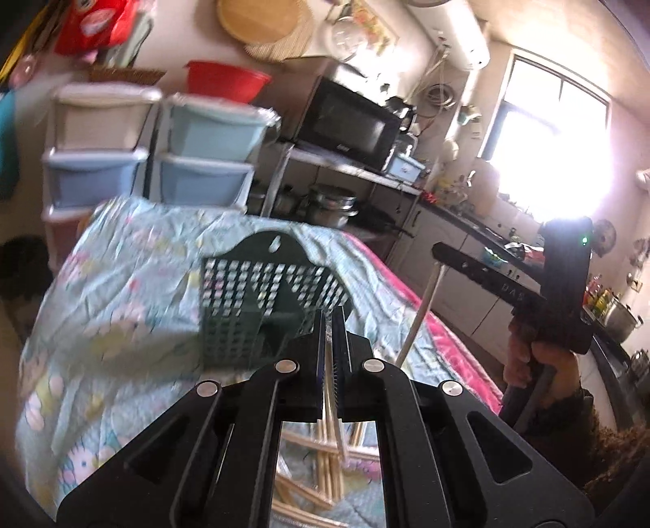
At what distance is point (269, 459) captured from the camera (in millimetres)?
45

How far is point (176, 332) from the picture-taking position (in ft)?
0.920

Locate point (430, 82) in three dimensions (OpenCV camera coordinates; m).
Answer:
(0.823, -1.379, 1.469)

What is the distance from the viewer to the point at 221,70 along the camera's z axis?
508mm

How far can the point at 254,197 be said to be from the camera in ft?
3.430

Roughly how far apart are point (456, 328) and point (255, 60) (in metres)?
1.963

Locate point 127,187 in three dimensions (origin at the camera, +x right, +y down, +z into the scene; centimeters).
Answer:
(-55.6, -20.3, 52.3)

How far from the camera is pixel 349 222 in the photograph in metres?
1.499

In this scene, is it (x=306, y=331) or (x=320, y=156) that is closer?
(x=306, y=331)

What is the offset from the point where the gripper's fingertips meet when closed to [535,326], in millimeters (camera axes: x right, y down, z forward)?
(182, 23, 22)

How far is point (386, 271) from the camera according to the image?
2.338ft

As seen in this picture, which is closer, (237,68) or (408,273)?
(237,68)

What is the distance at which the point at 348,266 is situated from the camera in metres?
0.638

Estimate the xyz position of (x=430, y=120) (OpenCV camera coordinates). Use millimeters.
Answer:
(829, -1088, 1628)

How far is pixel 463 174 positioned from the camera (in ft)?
5.847

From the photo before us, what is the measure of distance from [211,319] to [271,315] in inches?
2.46

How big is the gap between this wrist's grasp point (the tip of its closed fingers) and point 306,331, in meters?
0.167

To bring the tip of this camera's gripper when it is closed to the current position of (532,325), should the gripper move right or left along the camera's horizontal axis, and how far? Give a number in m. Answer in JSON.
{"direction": "right", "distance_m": 0.180}

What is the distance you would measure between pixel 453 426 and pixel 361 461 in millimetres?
251

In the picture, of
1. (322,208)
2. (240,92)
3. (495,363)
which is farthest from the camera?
(495,363)

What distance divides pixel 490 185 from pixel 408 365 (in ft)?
6.486

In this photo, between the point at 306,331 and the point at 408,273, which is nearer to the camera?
the point at 306,331

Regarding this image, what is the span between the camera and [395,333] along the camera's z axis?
45.5cm

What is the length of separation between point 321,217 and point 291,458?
3.366 feet

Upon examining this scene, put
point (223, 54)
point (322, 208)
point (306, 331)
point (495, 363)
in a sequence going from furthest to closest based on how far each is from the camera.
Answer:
1. point (495, 363)
2. point (322, 208)
3. point (223, 54)
4. point (306, 331)

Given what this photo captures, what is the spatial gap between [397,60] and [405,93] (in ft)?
0.942

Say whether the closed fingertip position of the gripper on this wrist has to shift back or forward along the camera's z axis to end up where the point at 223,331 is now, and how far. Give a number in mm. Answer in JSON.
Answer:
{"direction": "forward", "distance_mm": 108}
